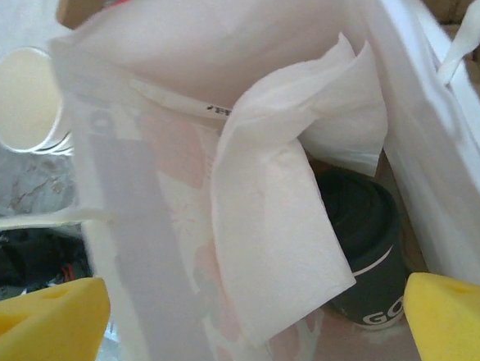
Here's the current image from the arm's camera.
Prompt: How far does the arm still need to advance before the fingertips are even with the napkin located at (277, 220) in centimeters?
Response: 8.1

Prompt: The takeout coffee: still ahead of the fingertips after they advance 5.5 centimetres in the direction they face?
Response: Yes

Prompt: Exercise: find the lateral displacement from the fingertips to the takeout coffee. I need it in centimeters. Positive means right.
Response: 7.0

Prompt: What side-to-side motion aligns the claw with the napkin in centimeters? Count right as positive.
Response: 1.3

